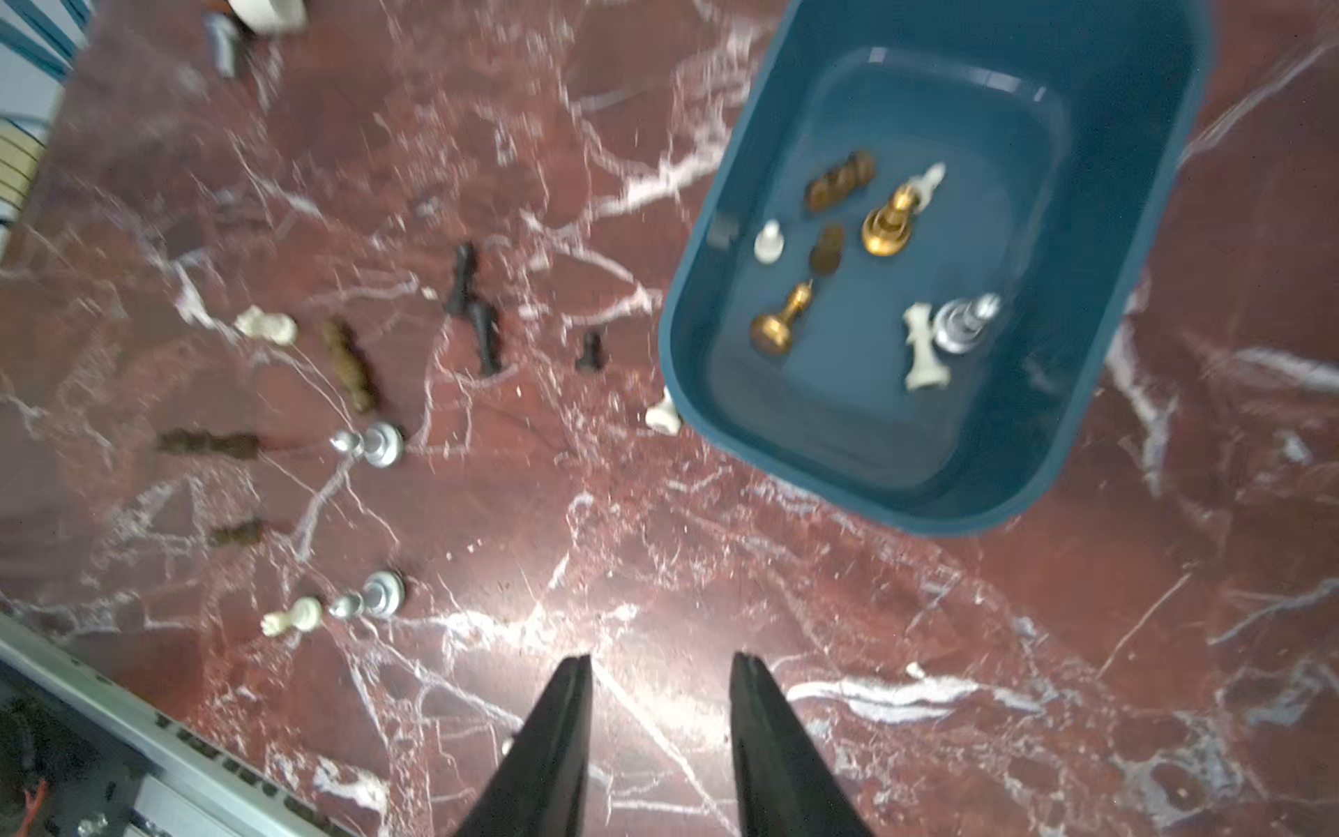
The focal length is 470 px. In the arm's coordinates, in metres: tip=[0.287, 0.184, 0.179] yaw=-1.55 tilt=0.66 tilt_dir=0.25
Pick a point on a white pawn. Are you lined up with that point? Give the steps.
White pawn: pixel (300, 617)
Going straight down, the gripper lands at: (712, 567)
Offset right in the picture ~ -0.259 m
Offset up in the picture ~ -0.035 m
Picture right, in the arm's axes = (cos(yaw), sin(yaw)) = (cos(-1.55), sin(-1.55)) = (0.021, -1.000)
Picture up, in the arm's axes = (-sin(yaw), cos(yaw)) = (1.000, 0.021)
Move = offset right * picture right + offset up * picture up = -0.259 * (0.021, -1.000) + (-0.035) * (1.000, 0.021) = (-0.040, 0.258) m
Goal = tip + move = (0.287, 0.184) + (-0.040, 0.258) = (0.247, 0.442) m
Length of the move = sqrt((-0.040)**2 + 0.258**2) = 0.261 m
Lined up (within 0.02 m)? 0.261 >= 0.02, so no
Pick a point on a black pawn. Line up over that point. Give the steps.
Black pawn: pixel (481, 312)
Going straight down, the gripper lands at: (712, 567)
Offset right in the picture ~ -0.138 m
Offset up in the picture ~ 0.140 m
Picture right, in the arm's axes = (cos(yaw), sin(yaw)) = (cos(-1.55), sin(-1.55)) = (0.021, -1.000)
Picture up, in the arm's axes = (-sin(yaw), cos(yaw)) = (1.000, 0.021)
Move = offset right * picture right + offset up * picture up = -0.138 * (0.021, -1.000) + 0.140 * (1.000, 0.021) = (0.137, 0.141) m
Goal = tip + move = (0.287, 0.184) + (0.137, 0.141) = (0.424, 0.325) m
Length of the move = sqrt(0.137**2 + 0.141**2) = 0.197 m
Lined up already (within 0.02 m)? 0.197 >= 0.02, so no
